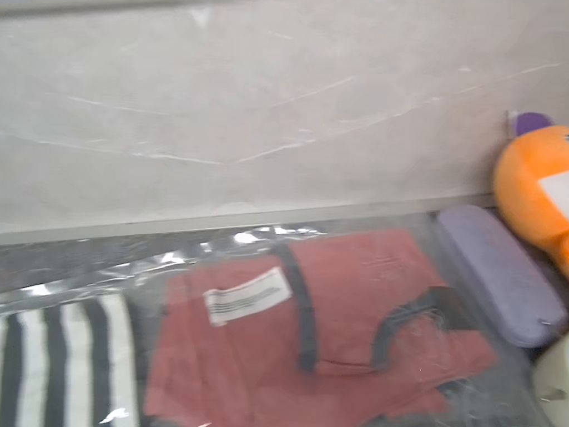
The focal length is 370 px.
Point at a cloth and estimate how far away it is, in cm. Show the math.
Location: (266, 383)
Edge pixels: (147, 394), (451, 295)
Size in the image = √((451 − 147)² + (394 − 295)²) = 320 px
Actual size ≈ 28.9 cm
Distance = focal length × actual size ÷ size in the image = 370 × 28.9 ÷ 320 = 33.4 cm
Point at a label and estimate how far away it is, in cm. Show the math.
Location: (251, 298)
Edge pixels: (208, 310), (287, 283)
Size in the image = √((287 − 208)² + (310 − 283)²) = 83 px
Actual size ≈ 8.2 cm
Distance = focal length × actual size ÷ size in the image = 370 × 8.2 ÷ 83 = 36.6 cm
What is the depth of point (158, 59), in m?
0.342
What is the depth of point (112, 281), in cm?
39.7
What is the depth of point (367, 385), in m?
0.310
